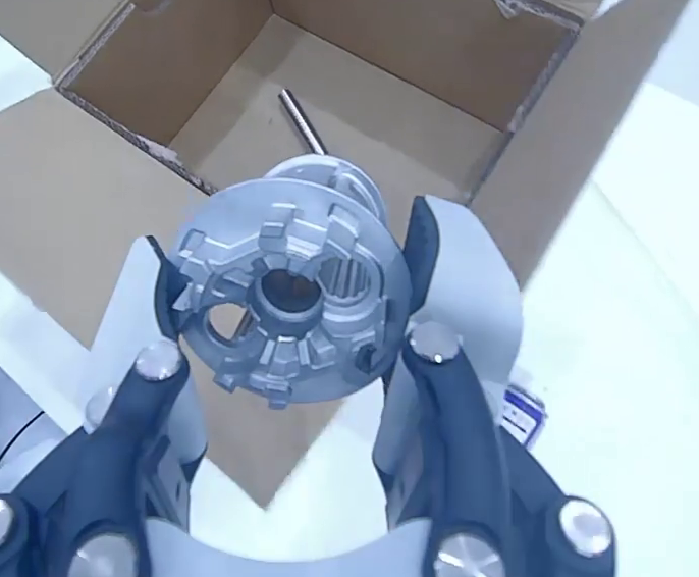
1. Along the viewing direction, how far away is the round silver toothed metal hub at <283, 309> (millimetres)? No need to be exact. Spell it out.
one hundred fifteen millimetres
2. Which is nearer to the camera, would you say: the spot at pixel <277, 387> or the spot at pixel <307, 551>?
the spot at pixel <277, 387>
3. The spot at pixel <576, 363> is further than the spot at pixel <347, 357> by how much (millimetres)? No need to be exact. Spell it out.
three hundred sixteen millimetres
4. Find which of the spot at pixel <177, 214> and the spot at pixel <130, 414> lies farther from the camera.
the spot at pixel <177, 214>
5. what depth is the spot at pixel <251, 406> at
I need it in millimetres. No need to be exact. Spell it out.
two hundred forty-five millimetres
